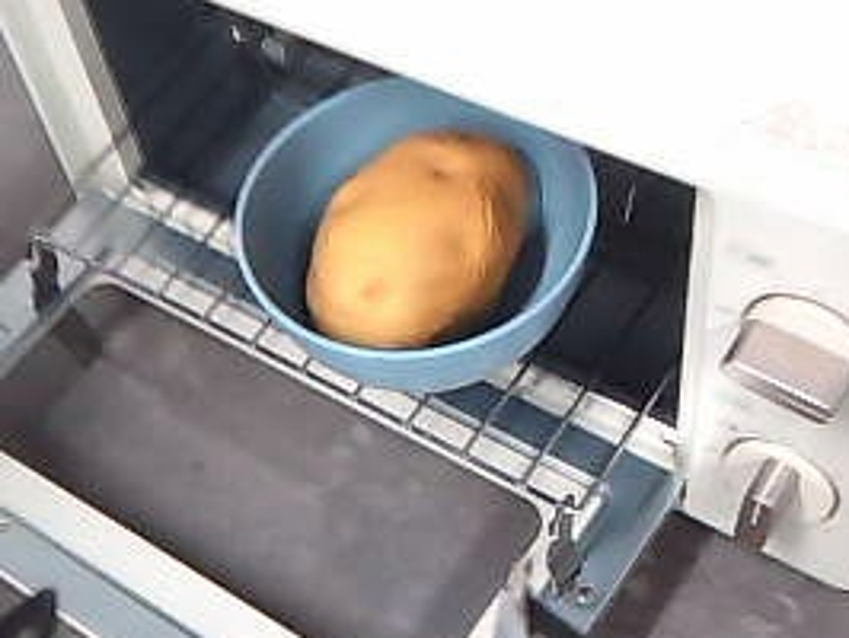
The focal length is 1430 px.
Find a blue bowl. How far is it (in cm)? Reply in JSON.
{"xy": [308, 161], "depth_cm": 51.0}
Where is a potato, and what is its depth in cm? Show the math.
Position in the image: (422, 234)
Opposite edges: (324, 216), (513, 263)
Size in pixels = sqrt((513 - 324)^2 + (263 - 216)^2) = 195 px
Physical size ≈ 6.5 cm
Depth = focal length * physical size / size in pixels = 1430 * 6.5 / 195 = 47.7 cm
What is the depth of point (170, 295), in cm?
62.2
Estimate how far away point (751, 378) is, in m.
0.39
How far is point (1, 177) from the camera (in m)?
0.71
